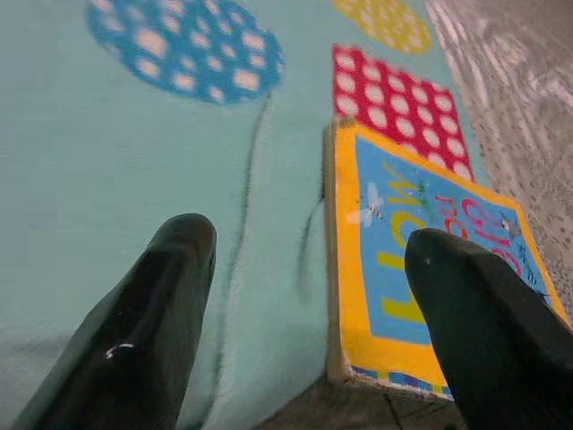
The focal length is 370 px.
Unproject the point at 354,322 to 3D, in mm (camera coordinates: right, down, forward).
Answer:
(28, 47, 160)

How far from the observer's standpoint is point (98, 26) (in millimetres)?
212

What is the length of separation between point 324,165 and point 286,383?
0.421ft

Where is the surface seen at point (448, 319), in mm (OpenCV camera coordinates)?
(35, 23, 81)

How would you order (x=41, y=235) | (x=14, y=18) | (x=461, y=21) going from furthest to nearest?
(x=461, y=21)
(x=14, y=18)
(x=41, y=235)

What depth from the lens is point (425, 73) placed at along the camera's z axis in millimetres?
376

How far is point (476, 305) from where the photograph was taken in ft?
0.230

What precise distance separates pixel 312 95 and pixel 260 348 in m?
0.193

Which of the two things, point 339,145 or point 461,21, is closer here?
point 339,145

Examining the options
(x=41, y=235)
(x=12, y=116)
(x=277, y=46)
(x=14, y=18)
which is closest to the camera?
(x=41, y=235)

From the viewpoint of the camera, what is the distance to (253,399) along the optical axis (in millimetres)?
138

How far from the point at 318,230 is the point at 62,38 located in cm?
17.2

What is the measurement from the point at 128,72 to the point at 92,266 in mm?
121

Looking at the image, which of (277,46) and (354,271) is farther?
(277,46)

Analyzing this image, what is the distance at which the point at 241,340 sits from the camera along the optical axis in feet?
0.463

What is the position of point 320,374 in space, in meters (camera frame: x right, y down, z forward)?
(0.012, 0.064, 0.149)

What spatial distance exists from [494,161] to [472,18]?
1.144 ft

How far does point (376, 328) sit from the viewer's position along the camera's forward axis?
0.164 meters

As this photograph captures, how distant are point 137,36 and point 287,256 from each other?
0.168 metres

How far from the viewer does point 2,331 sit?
4.64 inches

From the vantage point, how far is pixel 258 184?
0.632ft

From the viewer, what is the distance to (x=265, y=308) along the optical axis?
151mm
